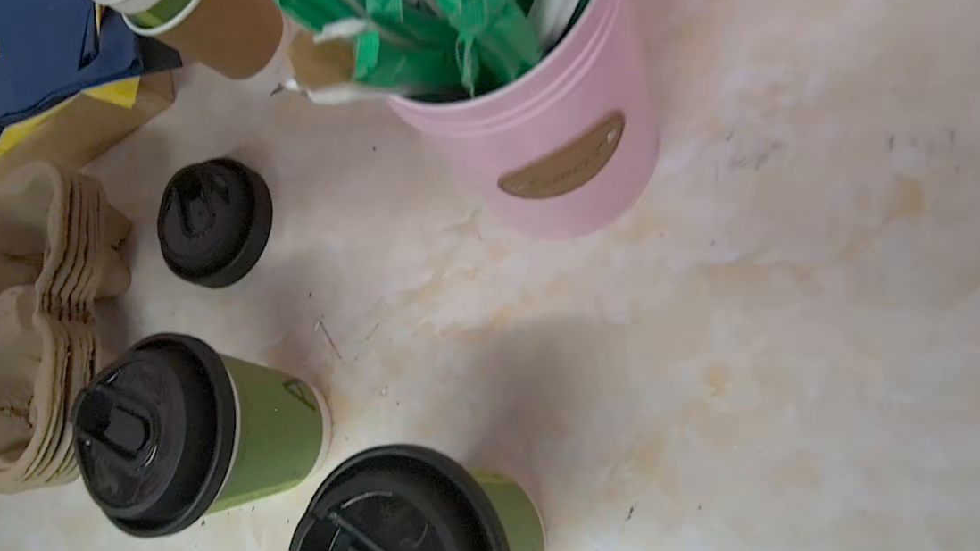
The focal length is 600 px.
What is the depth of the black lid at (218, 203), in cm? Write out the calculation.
True size ≈ 8.5 cm
Endpoints: (195, 283), (232, 160)
Size in pixels = √((232 − 195)² + (283 − 160)²) = 128 px
Distance from the camera = focal length × true size ÷ size in pixels = 600 × 8.5 ÷ 128 = 39.8 cm
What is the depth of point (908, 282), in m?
0.265
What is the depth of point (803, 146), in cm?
29.5
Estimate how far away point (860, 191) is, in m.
0.280
